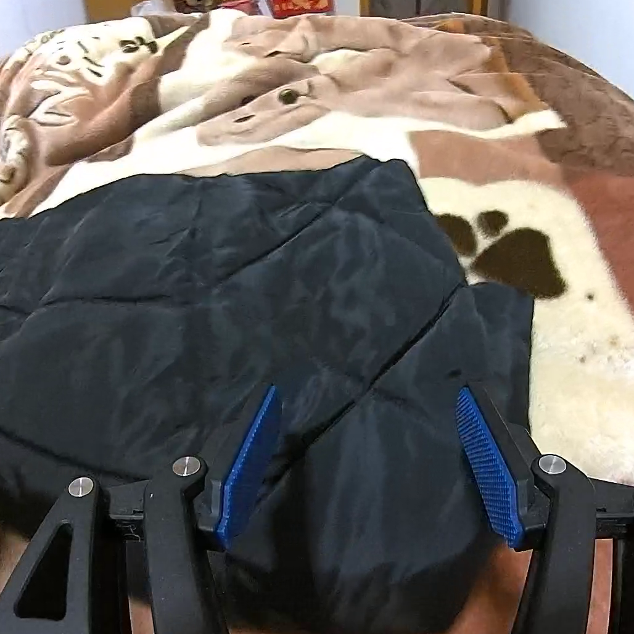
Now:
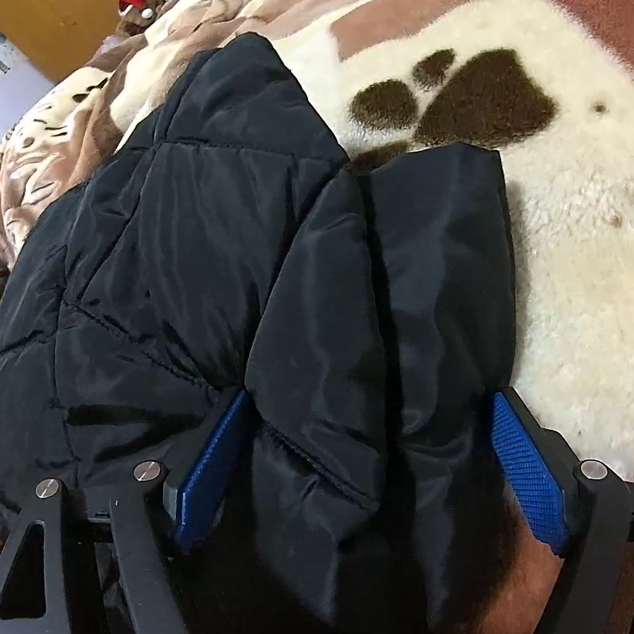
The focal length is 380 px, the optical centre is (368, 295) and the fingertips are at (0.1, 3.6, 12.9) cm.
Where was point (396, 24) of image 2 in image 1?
[468, 168]
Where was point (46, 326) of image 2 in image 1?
[175, 293]
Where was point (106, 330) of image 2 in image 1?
[247, 316]
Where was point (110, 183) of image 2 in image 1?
[265, 203]
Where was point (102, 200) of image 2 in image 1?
[259, 214]
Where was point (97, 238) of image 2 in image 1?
[247, 242]
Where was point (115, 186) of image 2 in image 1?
[268, 207]
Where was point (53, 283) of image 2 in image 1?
[183, 254]
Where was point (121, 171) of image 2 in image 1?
[277, 195]
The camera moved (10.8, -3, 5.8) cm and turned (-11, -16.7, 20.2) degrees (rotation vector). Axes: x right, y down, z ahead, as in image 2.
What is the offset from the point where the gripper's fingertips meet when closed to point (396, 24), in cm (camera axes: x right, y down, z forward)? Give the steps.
In image 1: (468, 168)
Lens distortion: large, but it mostly cancels out here
Without the rotation = (468, 168) rotated by (11, 16.7, -20.2) degrees = (536, 3)
Parallax in x = 536 - 396 = 140 px
Pixels from centre = 536 - 368 = 168 px
Depth = (focal length · move right - pixels from centre · move ahead) / parallax = (380 · 10.8 - 168 · 5.8) / 140 = (4104 - 974.4) / 140 = 3129.6 / 140 = 22.4 cm
Right of the camera ≈ 2.0 cm
Down from the camera ≈ -19.7 cm
Offset = (right, down, depth) - fingertips = (2.0, -19.7, 22.4) - (0.1, 3.6, 12.9) = (1.9, -23.3, 9.5) cm
Between the fingers? no
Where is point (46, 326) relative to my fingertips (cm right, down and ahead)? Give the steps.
In image 1: (175, 293)
Lens distortion: too large to triangulate
Depth by eye ≈ 14.4 cm
Right of the camera ≈ -16.8 cm
Down from the camera ≈ 1.6 cm
Offset = (right, down, depth) - fingertips = (-16.8, 1.6, 14.4) - (0.1, 3.6, 12.9) = (-16.9, -2.0, 1.5) cm
Between the fingers? no
